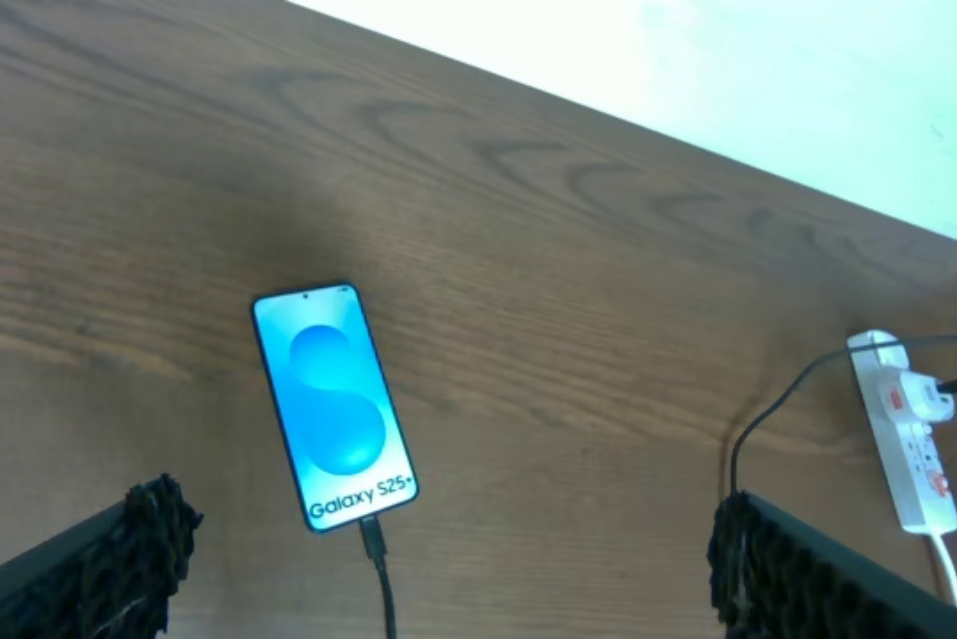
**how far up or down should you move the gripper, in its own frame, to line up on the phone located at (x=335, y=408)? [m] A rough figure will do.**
0.14 m down

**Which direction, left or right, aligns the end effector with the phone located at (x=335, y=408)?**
left

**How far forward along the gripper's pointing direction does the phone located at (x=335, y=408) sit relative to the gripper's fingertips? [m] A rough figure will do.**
0.24 m

